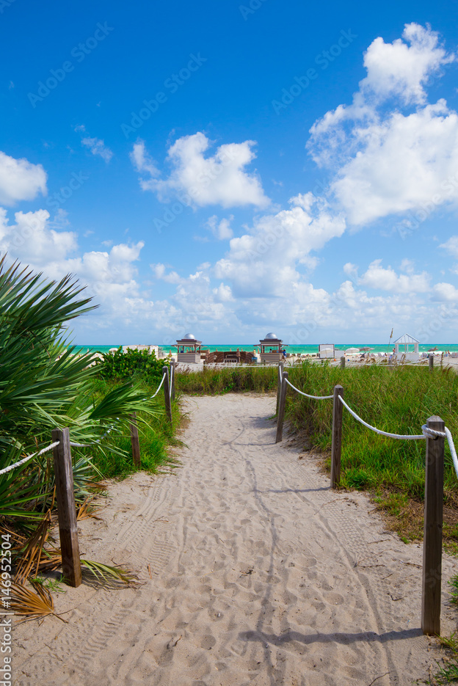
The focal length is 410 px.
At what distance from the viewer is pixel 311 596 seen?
113 inches

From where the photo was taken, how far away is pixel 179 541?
379 cm

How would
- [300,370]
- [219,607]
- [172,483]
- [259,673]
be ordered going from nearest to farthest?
[259,673] → [219,607] → [172,483] → [300,370]

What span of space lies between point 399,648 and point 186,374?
11632 mm

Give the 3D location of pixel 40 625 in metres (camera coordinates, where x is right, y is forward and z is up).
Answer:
(-1.17, 2.55, -1.76)

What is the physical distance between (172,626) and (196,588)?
18.0 inches

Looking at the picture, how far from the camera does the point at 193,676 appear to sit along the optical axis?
2.24 meters

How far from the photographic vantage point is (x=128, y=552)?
3563 mm

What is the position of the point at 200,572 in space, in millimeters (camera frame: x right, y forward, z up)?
(-224, 3261, -1841)

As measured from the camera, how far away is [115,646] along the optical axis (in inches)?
97.3

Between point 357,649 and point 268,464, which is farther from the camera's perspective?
point 268,464

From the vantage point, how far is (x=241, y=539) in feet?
12.4

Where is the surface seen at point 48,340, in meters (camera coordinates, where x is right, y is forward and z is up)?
(-1.68, 3.80, 0.02)

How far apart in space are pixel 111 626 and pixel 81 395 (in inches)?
85.1

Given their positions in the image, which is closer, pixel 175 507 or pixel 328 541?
pixel 328 541

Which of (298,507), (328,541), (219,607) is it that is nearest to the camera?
(219,607)

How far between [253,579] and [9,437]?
217 cm

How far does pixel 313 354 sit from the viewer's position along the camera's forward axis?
2364 centimetres

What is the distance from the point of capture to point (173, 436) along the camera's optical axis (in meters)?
7.37

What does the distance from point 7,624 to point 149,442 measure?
3.65 metres

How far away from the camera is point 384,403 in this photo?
19.7 feet

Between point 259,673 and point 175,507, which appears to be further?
point 175,507

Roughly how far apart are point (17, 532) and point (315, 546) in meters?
2.44
